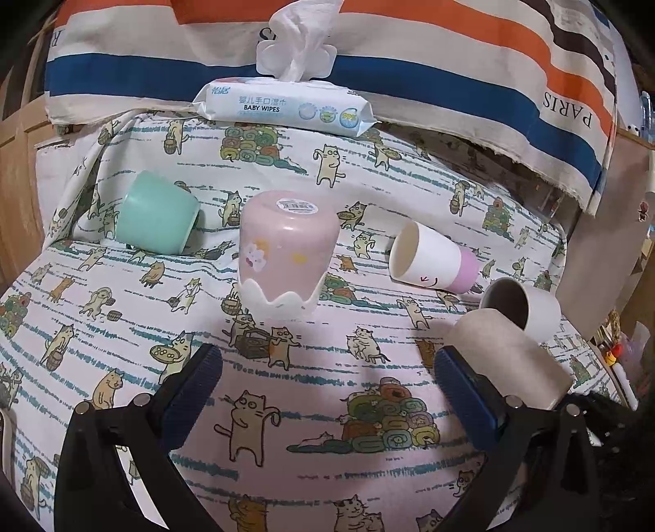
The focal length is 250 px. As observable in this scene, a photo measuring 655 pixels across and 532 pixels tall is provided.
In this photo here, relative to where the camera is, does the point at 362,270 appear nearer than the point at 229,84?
No

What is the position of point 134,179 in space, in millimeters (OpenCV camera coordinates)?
(-261, -129, 250)

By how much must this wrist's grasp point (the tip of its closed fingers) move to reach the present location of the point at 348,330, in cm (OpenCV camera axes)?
(2.1, 1.7, 9.6)

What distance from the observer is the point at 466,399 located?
7.4 cm

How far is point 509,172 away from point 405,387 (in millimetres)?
593

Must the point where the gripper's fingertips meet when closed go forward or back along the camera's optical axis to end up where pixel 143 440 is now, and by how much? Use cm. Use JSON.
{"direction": "back", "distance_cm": 8.8}

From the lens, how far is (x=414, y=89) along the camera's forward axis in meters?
0.284

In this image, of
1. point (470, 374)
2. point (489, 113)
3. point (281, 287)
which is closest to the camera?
point (470, 374)

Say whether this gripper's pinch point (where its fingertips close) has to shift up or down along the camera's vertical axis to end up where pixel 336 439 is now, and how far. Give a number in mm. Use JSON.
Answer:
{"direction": "down", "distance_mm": 72}

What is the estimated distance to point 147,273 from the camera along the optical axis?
0.218m

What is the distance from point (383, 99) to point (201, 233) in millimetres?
331

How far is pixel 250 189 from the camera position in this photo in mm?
290

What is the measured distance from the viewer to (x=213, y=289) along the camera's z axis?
22.3cm

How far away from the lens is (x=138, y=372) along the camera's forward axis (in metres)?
0.133

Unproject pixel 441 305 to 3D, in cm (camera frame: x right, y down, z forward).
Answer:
(14.7, 4.1, 29.6)

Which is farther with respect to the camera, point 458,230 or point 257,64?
point 458,230

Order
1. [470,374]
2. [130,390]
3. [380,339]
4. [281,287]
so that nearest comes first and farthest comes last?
[470,374] → [130,390] → [281,287] → [380,339]

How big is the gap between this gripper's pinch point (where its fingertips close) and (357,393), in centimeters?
7.1

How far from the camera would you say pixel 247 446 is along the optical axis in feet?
0.388

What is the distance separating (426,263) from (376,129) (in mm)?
247

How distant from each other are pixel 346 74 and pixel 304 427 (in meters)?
0.416

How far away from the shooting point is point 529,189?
1.255 ft

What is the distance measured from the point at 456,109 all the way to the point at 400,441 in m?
0.424

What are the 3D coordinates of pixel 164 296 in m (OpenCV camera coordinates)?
(-0.152, 0.021, 0.202)

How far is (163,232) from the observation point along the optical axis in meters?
0.234

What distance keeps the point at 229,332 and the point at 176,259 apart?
127 mm

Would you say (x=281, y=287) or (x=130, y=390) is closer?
(x=130, y=390)
